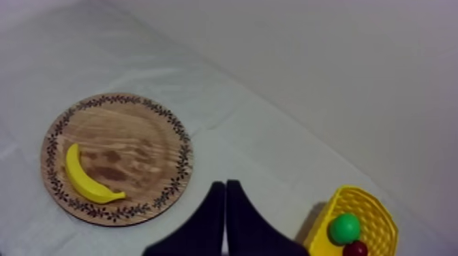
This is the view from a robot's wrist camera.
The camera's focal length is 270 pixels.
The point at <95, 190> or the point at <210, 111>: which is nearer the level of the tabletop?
point at <210, 111>

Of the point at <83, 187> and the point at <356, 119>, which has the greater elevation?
point at <356, 119>

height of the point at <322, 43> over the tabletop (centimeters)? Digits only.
20.2

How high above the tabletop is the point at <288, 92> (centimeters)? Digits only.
5.4

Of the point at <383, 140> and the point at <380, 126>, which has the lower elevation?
point at <383, 140>

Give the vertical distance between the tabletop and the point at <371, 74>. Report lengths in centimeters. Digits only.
21.0

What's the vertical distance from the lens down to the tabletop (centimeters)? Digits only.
42.9

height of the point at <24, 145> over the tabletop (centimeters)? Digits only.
0.0

